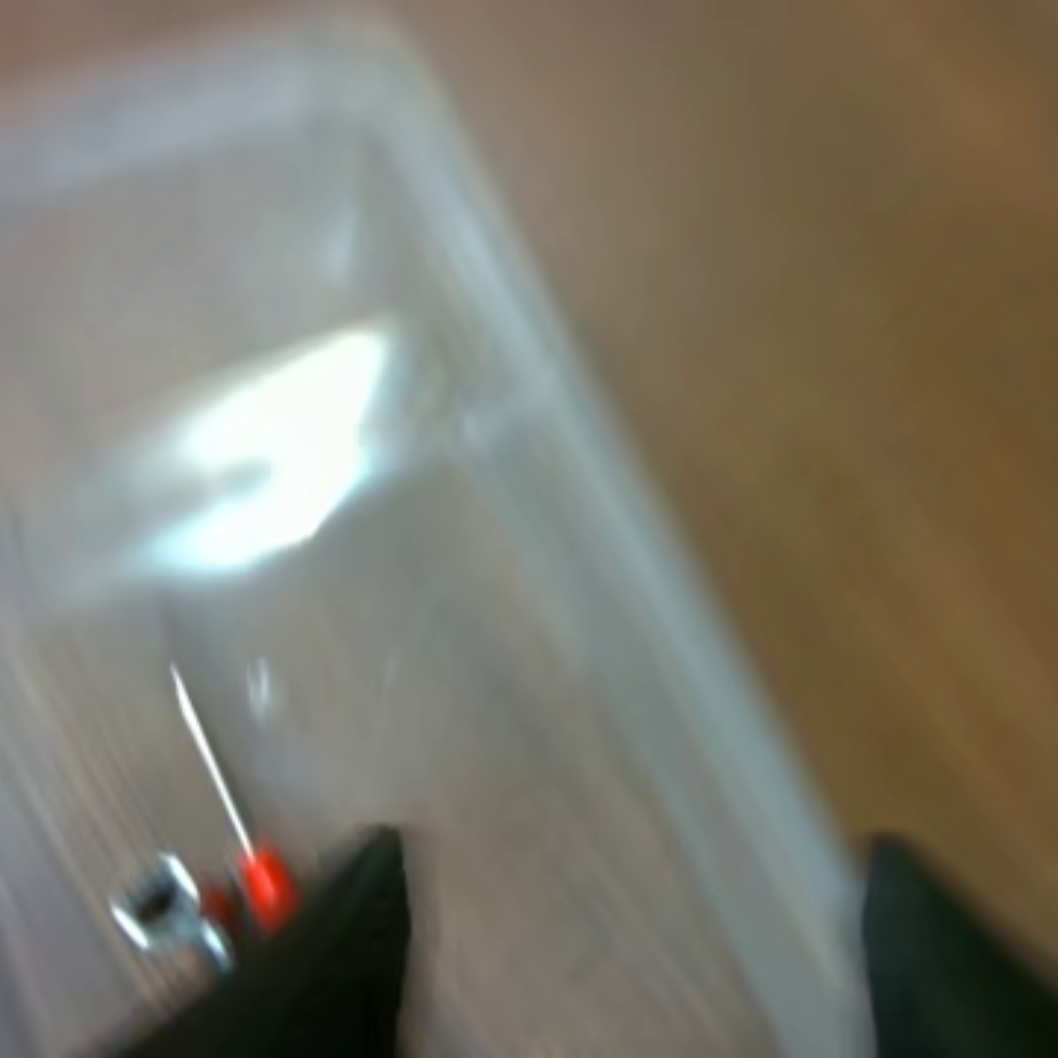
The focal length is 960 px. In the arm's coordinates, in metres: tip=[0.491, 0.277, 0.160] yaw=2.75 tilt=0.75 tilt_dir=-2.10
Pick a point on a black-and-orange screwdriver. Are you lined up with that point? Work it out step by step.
Black-and-orange screwdriver: pixel (271, 871)
Going straight down, the gripper lands at: (557, 845)
Error right in the image ~ -0.074 m
Error up in the image ~ -0.008 m
Image right, in the arm's axes = (cos(yaw), sin(yaw)) = (cos(2.75), sin(2.75)) = (-0.924, 0.382)
Image up, in the arm's axes = (-sin(yaw), cos(yaw)) = (-0.382, -0.924)
Move = error right * image right + error up * image up = -0.074 * (-0.924, 0.382) + (-0.008) * (-0.382, -0.924) = (0.071, -0.021) m
New position = tip + move = (0.491, 0.277) + (0.071, -0.021) = (0.562, 0.256) m
Distance to move = sqrt(0.071**2 + (-0.021)**2) = 0.074 m
Lined up (within 0.02 m)? 0.074 >= 0.02, so no
